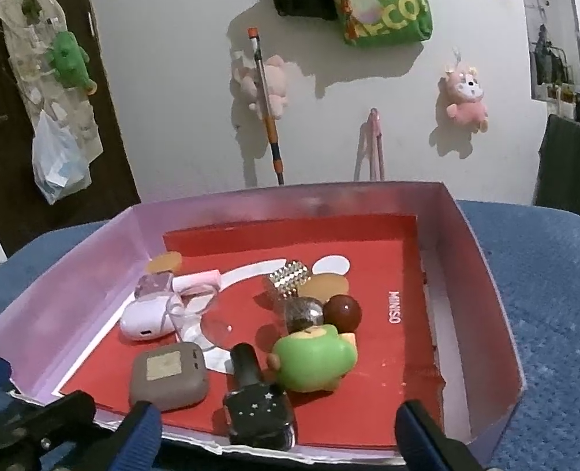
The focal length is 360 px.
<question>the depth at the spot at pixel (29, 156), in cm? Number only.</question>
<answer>89.3</answer>
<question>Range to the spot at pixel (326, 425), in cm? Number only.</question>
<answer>16.4</answer>
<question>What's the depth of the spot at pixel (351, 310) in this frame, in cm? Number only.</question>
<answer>21.5</answer>
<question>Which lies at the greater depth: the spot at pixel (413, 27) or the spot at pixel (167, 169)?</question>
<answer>spot at pixel (167, 169)</answer>
